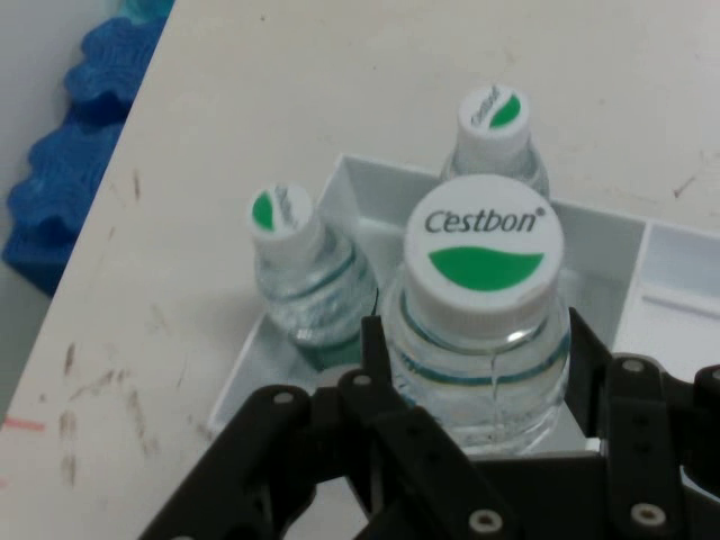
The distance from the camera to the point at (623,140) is fifty-one centimetres.
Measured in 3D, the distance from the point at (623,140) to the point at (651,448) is forty-five centimetres.
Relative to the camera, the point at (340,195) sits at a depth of forty-six centimetres.
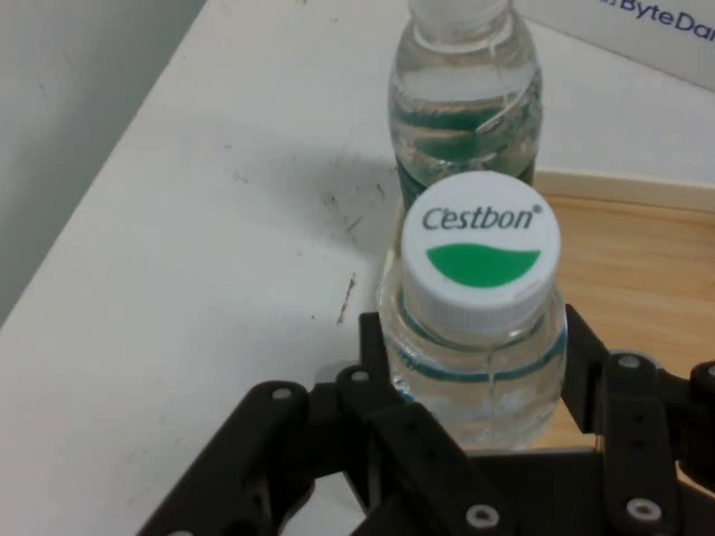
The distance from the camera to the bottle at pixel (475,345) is fifteen centimetres.
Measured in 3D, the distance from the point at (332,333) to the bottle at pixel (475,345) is twenty-one centimetres.
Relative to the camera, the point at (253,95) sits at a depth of forty-three centimetres.
